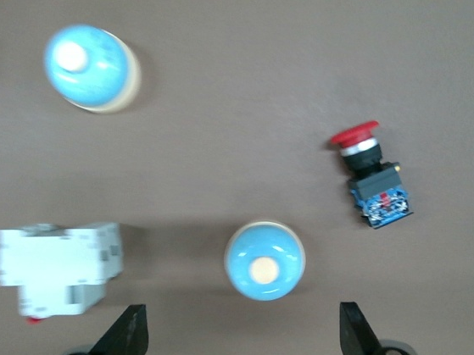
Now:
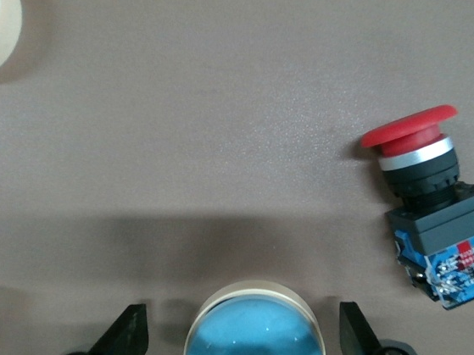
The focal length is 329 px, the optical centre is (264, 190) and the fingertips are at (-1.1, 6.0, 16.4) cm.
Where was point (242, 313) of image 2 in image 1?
[258, 232]
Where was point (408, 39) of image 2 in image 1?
[359, 80]
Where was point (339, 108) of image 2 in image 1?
[319, 121]
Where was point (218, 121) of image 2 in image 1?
[250, 130]
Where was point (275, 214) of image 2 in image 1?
[282, 183]
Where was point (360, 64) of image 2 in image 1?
[331, 95]
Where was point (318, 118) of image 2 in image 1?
[307, 127]
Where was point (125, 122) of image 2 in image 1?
[197, 133]
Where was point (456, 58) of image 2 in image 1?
[387, 90]
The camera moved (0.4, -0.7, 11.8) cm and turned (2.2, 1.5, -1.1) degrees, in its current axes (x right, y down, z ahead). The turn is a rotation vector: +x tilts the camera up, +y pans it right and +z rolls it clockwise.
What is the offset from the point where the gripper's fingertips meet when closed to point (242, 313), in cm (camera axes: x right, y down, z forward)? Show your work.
Match in image 1: (258, 232)
Lens distortion: small
Without the rotation = (258, 232) rotated by (-2.2, -1.5, 1.1) degrees = (248, 245)
Shift in y = 245 - 313 = -68 px
Pixels from centre = 245 - 190 = 55 px
Depth = (focal length * move down - pixels from centre * move ahead) / shift = (329 * (-0.7) - 55 * 11.8) / (-68) = (-230.3 - 649) / (-68) = -879.3 / (-68) = 12.9 cm
Right of the camera = (x - centre x) * depth / focal length = (242 - 264) * 12.9 / 329 = -0.9 cm
Down from the camera = (y - centre y) * depth / focal length = (313 - 190) * 12.9 / 329 = 4.8 cm
From the fingertips = (right, down, depth) - fingertips = (-0.9, 4.8, 12.9) - (-1.1, 6.0, 16.4) = (0.2, -1.2, -3.5) cm
Would closing now pinch that exact spot? maybe
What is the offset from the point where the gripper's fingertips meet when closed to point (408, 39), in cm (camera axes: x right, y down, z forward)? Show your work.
Match in image 1: (359, 80)
Lens distortion: small
Without the rotation = (359, 80) rotated by (-2.2, -1.5, 1.1) degrees = (351, 96)
Shift in x = 351 - 408 = -57 px
Pixels from centre = 351 - 264 = 87 px
Depth = (focal length * move right - pixels from centre * move ahead) / shift = (329 * 0.4 - 87 * 11.8) / (-57) = (131.6 - 1026.6) / (-57) = -895 / (-57) = 15.7 cm
Right of the camera = (x - centre x) * depth / focal length = (408 - 264) * 15.7 / 329 = 6.9 cm
Down from the camera = (y - centre y) * depth / focal length = (39 - 190) * 15.7 / 329 = -7.2 cm
From the fingertips = (right, down, depth) - fingertips = (6.9, -7.2, 15.7) - (-1.1, 6.0, 16.4) = (8.0, -13.2, -0.7) cm
Would closing now pinch that exact spot? no
